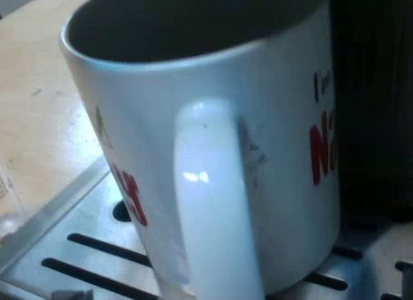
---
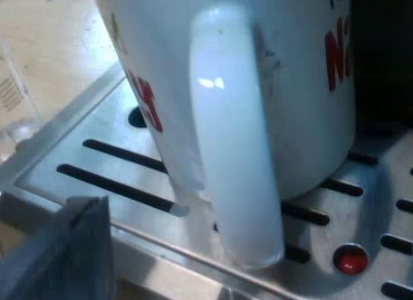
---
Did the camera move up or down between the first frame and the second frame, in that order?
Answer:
down
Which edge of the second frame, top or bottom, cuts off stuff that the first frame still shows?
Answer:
top
